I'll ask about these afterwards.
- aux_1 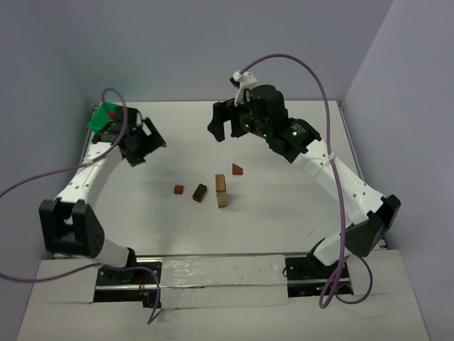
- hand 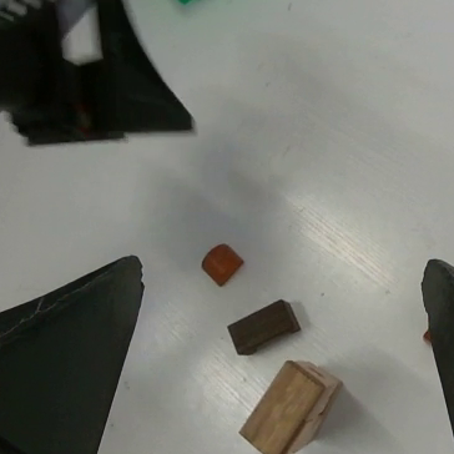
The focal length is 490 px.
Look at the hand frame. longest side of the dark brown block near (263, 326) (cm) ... 6.3
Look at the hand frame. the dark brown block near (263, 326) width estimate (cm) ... 3.0
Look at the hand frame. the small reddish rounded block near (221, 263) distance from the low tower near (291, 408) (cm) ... 20.6
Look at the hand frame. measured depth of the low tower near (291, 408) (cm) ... 33.0
